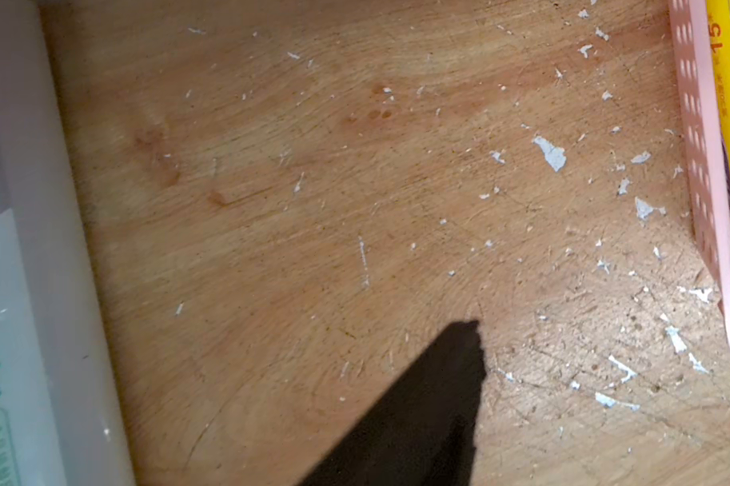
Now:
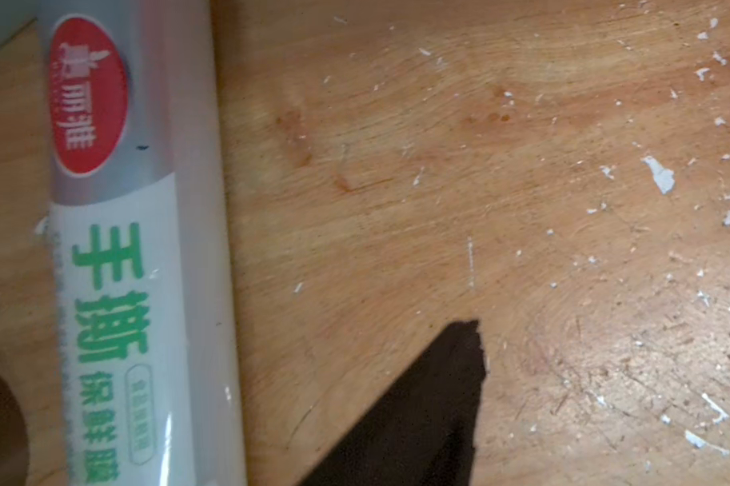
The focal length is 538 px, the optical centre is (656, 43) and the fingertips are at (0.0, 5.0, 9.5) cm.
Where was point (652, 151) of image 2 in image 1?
[541, 131]
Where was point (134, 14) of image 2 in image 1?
out of view
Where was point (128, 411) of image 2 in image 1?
out of view
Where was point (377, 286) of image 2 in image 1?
[266, 297]
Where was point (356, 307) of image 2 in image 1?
[245, 321]
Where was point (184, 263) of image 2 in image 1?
[34, 300]
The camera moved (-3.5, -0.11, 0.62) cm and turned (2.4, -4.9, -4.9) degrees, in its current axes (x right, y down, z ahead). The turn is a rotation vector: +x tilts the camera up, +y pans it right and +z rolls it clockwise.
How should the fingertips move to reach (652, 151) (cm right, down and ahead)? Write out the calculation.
In image 1: (541, 131)
Lens distortion: small
With the camera's turn undone = (541, 131) rotated by (-2.4, 4.9, 4.9) degrees = (580, 145)
Disparity in x = 580 − 652 = -72 px
Pixels from centre = 580 − 656 = -76 px
Depth = (focal length × move right − pixels from centre × move ahead) / disparity = (538 × (-3.5) − (-76) × 0.62) / (-72) = (-1883 − (-47.12)) / (-72) = -1835.88 / (-72) = 25.5 cm
Right of the camera ≈ -0.2 cm
Down from the camera ≈ 4.8 cm
Offset = (right, down, depth) − fingertips = (-0.2, 4.8, 25.5) − (0.0, 5.0, 9.5) = (-0.2, -0.2, 16.0) cm
Between the fingers? no
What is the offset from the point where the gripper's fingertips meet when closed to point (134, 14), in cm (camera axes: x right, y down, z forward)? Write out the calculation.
In image 1: out of view, so can't triangulate
Depth by eye ≈ 19.7 cm
Right of the camera = (x − centre x) × depth / focal length = (134 − 656) × 19.7 / 538 = -19.1 cm
Down from the camera = (y − centre y) × depth / focal length = (14 − 43) × 19.7 / 538 = -1.1 cm
Offset = (right, down, depth) − fingertips = (-19.1, -1.1, 19.7) − (0.0, 5.0, 9.5) = (-19.1, -6.1, 10.2) cm
Between the fingers? no
